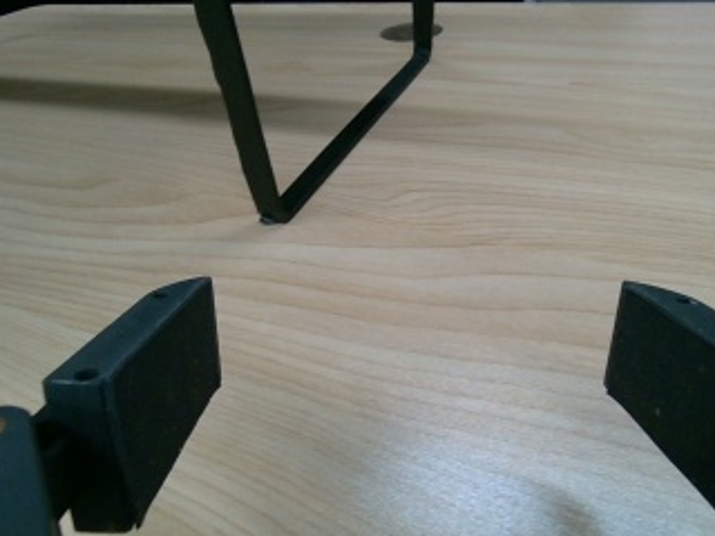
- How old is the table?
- I can't tell the table's age from this photo.
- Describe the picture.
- Two dark gripper fingers are held open over a light wood-grain surface, with a black metal frame standing on it behind them and a dark round spot farther back.
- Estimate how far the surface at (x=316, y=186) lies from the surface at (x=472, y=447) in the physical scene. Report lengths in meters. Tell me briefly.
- I get 0.135 meters.
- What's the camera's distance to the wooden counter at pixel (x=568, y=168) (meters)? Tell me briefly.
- Maybe 0.207 meters.
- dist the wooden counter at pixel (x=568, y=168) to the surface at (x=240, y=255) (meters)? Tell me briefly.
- It's about 0.143 meters.
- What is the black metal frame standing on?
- It is standing on a light wood-grain surface.
